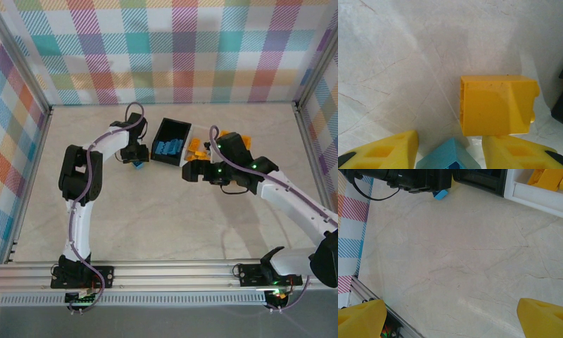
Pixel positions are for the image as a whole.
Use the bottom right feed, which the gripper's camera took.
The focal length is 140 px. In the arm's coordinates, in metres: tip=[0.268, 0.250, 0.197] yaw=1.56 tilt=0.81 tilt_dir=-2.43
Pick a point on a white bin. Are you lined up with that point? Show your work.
White bin: at (535, 195)
Going straight down, the gripper lands at: (510, 283)
Gap right in the image ~ 0.050 m
Gap up in the image ~ 0.126 m
Image right, in the arm's axes = (cos(yaw), sin(yaw)) = (cos(1.56), sin(1.56)) = (0.011, 1.000)
Image up, in the arm's axes = (-sin(yaw), cos(yaw)) = (-1.000, 0.011)
Move = gap right * image right + gap up * image up = 0.050 * (0.011, 1.000) + 0.126 * (-1.000, 0.011) = (-0.125, 0.051) m
Goal = tip + move = (0.268, 0.250) + (-0.125, 0.051) = (0.143, 0.301) m
Distance to move = sqrt((-0.125)**2 + 0.051**2) = 0.135 m
Lined up (within 0.02 m)? 0.135 >= 0.02, so no
